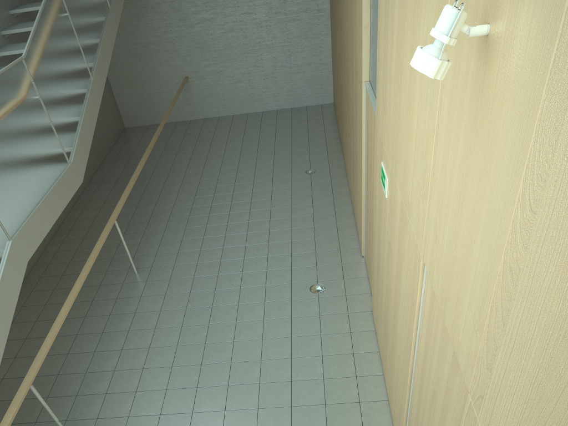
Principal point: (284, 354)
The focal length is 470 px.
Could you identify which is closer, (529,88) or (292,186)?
(529,88)

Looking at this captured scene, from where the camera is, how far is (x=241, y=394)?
4.68m

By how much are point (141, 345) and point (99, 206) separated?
387 centimetres

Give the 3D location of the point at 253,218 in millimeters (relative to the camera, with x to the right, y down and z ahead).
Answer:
(-456, -2048, 7107)

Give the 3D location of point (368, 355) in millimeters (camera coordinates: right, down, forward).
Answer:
(865, 12, 4853)

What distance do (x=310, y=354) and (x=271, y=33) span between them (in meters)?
7.72

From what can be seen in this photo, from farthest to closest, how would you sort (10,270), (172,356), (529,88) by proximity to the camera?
(172,356)
(10,270)
(529,88)

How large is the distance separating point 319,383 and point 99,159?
7.34 meters

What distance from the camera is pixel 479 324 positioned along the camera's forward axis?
166 cm

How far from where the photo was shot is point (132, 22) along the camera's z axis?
9.22 meters

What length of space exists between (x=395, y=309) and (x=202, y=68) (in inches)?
343

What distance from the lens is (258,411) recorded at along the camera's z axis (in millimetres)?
4503

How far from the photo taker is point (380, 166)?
3804 millimetres

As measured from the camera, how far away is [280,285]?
5.85 metres

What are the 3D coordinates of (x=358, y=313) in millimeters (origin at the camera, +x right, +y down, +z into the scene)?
(842, -456, 5320)

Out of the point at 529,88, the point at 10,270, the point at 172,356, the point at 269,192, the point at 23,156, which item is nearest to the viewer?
the point at 529,88

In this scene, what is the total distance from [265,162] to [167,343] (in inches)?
183

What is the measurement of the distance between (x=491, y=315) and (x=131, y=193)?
25.9 feet

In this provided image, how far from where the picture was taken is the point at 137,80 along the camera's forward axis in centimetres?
996

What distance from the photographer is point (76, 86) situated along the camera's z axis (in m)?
5.36

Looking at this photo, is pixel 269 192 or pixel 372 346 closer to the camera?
pixel 372 346

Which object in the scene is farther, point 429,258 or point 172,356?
point 172,356

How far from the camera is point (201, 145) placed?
369 inches
